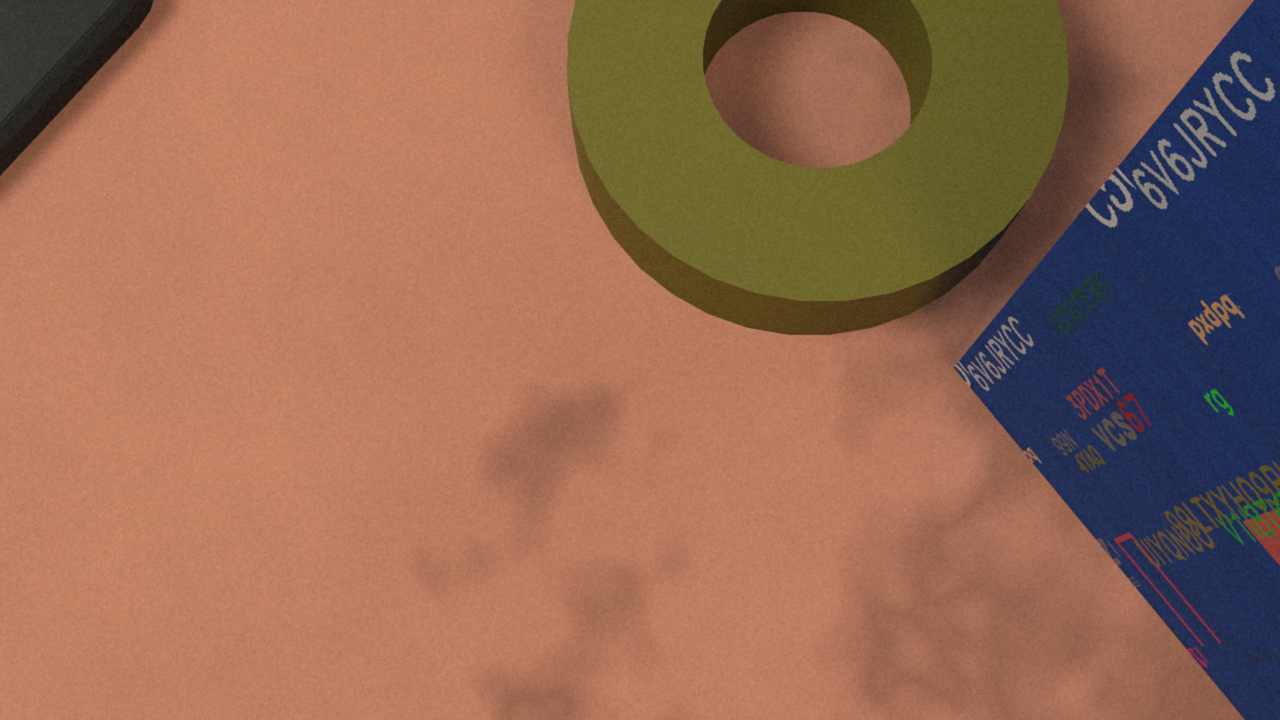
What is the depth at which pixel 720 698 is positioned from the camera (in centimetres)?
23.2

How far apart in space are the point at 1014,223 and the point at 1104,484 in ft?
0.15

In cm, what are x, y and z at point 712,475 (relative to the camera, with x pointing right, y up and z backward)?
(1.0, -1.6, -23.9)

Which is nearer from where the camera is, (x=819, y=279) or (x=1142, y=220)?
(x=1142, y=220)

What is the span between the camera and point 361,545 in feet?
0.78

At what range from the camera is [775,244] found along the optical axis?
8.93 inches

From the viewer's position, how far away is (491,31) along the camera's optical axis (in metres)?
0.25

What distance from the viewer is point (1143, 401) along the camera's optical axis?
189 mm

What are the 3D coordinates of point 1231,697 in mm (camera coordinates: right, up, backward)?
(81, -46, -229)

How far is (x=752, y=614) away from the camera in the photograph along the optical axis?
0.23m

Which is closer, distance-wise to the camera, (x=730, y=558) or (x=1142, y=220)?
(x=1142, y=220)

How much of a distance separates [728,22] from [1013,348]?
6.8 centimetres

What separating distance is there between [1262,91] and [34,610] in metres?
0.18

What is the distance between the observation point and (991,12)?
23.5cm

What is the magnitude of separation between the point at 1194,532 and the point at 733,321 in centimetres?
7.2

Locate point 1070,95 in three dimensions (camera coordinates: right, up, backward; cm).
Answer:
(6.5, 4.0, -25.2)

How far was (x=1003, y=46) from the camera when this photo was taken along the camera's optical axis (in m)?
0.23

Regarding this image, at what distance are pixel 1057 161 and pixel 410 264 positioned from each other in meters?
0.10

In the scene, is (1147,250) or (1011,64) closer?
(1147,250)

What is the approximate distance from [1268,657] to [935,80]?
0.09 metres

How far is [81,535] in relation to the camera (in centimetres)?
23.7
